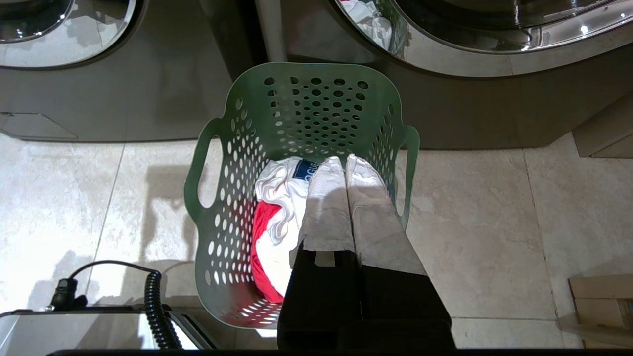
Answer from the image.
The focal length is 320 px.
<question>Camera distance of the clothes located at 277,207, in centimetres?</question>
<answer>61.0cm.</answer>
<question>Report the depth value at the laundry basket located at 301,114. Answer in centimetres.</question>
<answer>61.2cm.</answer>
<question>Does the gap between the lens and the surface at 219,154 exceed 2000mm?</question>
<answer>No.</answer>
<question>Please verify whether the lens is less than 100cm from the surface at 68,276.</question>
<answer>Yes.</answer>
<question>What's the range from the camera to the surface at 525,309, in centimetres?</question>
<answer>65.0cm.</answer>
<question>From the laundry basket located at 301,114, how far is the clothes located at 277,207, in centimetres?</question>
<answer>18.4cm.</answer>
